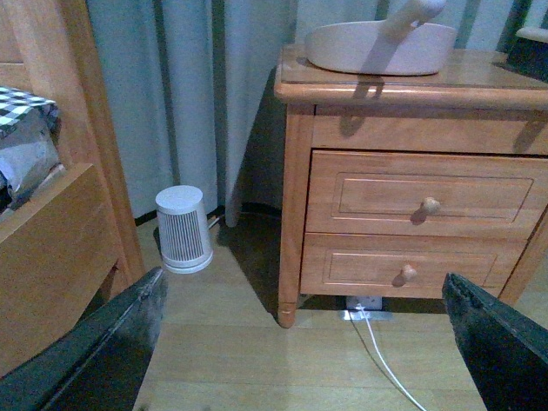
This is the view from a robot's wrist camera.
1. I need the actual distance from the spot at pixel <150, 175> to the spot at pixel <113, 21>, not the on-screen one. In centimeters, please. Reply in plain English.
It's about 33.1 centimeters.
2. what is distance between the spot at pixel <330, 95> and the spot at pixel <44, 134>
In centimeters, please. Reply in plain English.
The distance is about 35.9 centimeters.
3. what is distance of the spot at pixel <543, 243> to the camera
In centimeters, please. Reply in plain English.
Estimated at 56.6 centimeters.
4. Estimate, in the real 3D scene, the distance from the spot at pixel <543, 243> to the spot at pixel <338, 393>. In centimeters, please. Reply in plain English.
Best guess: 42.6 centimeters.
